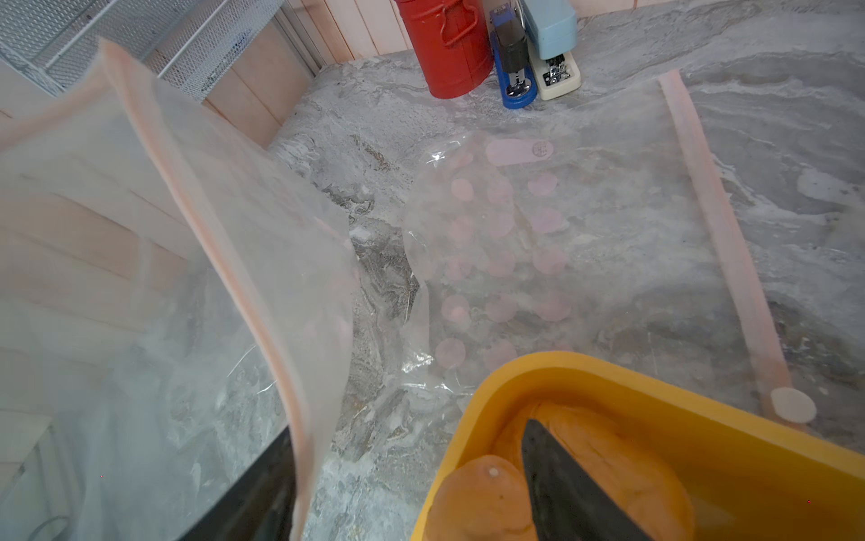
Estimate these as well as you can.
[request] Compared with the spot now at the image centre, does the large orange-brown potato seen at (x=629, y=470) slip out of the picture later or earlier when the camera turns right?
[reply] Later
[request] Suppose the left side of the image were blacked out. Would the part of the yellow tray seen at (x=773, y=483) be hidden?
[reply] No
